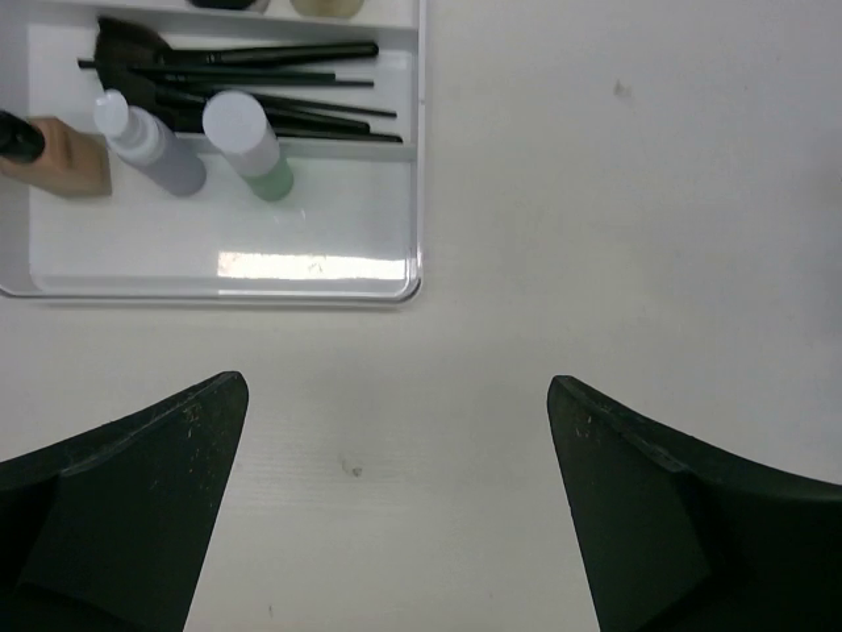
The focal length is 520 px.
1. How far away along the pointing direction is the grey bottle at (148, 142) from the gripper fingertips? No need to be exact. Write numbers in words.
One hundred sixty-three millimetres.
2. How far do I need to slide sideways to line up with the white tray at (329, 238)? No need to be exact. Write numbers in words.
Left fifty-seven millimetres.
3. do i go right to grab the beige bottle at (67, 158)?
Nope.
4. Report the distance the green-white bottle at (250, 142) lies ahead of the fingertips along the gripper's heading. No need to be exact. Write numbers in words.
One hundred forty-three millimetres.
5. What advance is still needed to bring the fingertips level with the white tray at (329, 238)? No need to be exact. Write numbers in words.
One hundred ninety-eight millimetres.
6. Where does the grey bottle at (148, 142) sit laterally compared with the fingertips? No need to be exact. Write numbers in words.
Left one hundred thirty-seven millimetres.
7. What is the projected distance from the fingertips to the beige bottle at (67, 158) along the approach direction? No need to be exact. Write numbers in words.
One hundred seventy-seven millimetres.
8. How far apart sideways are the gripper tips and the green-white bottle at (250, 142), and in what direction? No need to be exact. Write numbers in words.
Left seventy-five millimetres.
